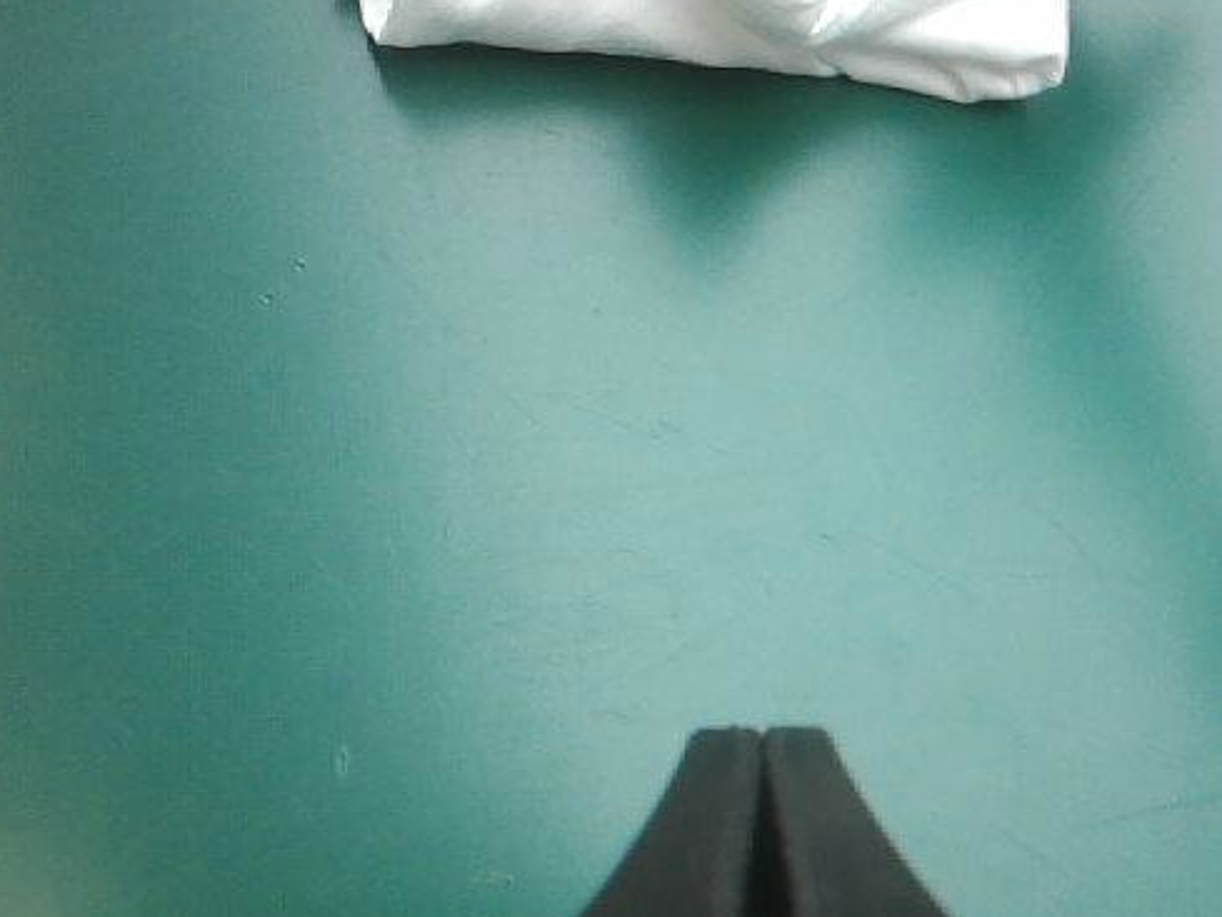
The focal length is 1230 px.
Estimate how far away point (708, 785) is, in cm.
10.2
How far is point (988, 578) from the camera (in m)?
0.365
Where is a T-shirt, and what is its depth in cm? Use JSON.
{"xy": [715, 11], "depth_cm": 38.3}
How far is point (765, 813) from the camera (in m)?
0.098
